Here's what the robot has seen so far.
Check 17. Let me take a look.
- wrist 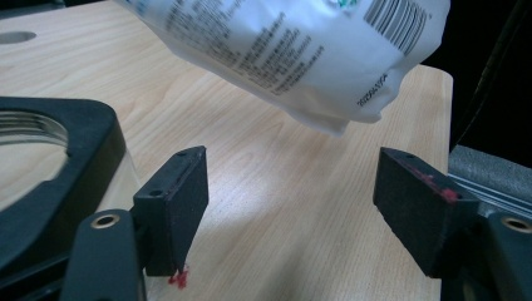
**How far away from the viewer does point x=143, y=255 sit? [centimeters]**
6.5

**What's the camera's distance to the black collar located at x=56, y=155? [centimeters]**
19.4

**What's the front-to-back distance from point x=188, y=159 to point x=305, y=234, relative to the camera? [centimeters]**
7.2

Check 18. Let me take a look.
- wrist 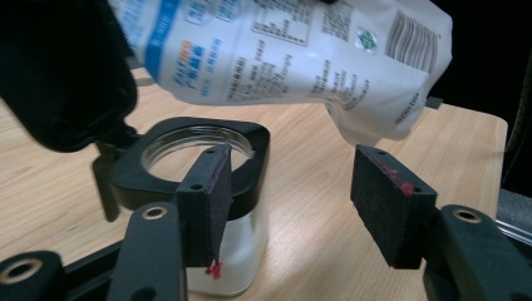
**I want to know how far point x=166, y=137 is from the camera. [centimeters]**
16.1

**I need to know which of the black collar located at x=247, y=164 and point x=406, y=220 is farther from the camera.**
black collar located at x=247, y=164

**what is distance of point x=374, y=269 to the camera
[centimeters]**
18.1

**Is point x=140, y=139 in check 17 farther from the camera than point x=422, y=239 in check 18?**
Yes

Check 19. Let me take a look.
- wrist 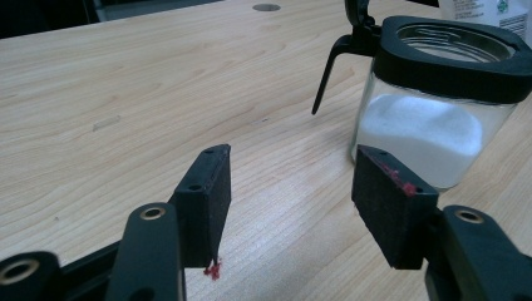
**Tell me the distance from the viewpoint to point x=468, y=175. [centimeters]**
18.6

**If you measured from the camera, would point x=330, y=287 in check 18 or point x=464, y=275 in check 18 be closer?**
point x=464, y=275 in check 18

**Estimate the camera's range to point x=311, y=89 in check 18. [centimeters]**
12.9

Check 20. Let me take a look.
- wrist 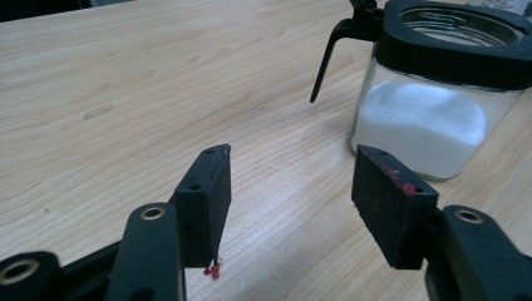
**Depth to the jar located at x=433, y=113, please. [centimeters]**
14.4

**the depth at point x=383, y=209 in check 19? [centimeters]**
8.1

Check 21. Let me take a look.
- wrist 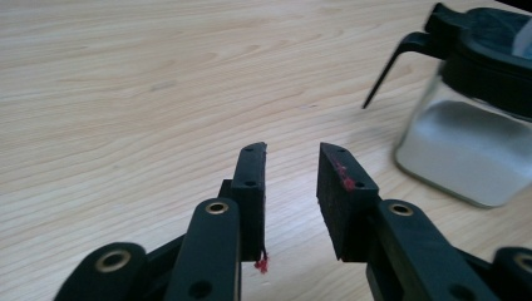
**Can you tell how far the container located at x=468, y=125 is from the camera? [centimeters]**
14.8

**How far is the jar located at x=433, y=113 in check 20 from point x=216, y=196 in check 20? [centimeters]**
12.7

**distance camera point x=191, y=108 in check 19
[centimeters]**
24.3

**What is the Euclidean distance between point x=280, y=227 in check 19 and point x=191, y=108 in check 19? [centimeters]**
14.1

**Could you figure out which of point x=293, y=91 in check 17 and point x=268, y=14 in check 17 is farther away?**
point x=293, y=91 in check 17

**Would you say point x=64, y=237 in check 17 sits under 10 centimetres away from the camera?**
Yes

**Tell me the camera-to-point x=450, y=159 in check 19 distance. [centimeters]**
15.6

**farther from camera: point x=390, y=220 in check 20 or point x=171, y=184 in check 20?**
point x=171, y=184 in check 20

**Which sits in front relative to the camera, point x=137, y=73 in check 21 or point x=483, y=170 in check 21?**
point x=483, y=170 in check 21

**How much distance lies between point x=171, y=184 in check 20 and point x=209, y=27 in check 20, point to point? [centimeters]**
25.4

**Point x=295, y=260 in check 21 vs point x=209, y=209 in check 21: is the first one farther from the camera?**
Yes

